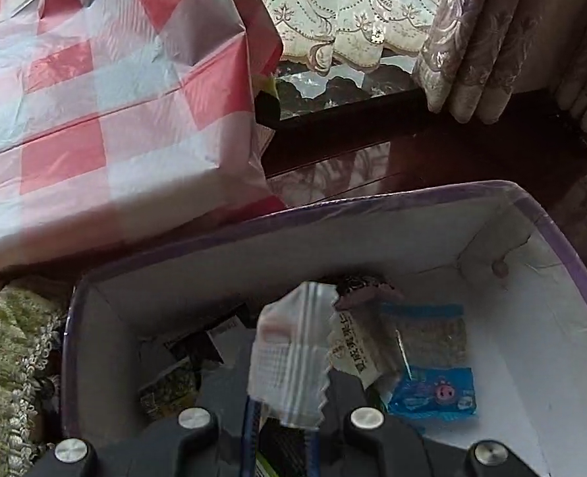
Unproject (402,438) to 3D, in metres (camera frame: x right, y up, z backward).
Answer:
(0.022, -0.040, -0.073)

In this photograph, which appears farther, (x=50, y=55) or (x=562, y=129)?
(x=562, y=129)

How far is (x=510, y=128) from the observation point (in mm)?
1322

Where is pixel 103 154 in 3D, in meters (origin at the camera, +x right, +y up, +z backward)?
(-0.110, 0.049, -0.214)

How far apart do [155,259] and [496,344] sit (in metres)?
0.283

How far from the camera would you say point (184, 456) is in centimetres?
7.0

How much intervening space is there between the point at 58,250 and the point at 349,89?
1.070m

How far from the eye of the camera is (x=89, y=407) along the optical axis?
0.181 m

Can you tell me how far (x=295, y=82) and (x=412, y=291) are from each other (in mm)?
926

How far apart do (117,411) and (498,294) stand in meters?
0.303

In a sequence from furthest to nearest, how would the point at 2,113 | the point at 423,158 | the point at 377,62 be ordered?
the point at 423,158 > the point at 377,62 > the point at 2,113

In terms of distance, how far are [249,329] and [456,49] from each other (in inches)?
37.34

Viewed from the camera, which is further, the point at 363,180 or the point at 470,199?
the point at 363,180

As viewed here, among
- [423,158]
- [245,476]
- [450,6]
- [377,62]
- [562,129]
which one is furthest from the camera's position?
[562,129]

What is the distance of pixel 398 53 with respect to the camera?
1.090 metres

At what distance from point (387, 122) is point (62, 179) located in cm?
112.2

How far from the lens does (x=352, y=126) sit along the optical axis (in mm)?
1165

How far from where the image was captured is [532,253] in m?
0.269

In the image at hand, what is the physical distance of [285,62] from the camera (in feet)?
3.512

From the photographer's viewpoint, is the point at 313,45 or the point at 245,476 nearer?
the point at 245,476

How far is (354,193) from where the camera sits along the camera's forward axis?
1054mm

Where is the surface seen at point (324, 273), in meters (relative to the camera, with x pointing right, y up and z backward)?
(0.023, -0.025, -0.299)

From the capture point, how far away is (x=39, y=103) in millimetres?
240
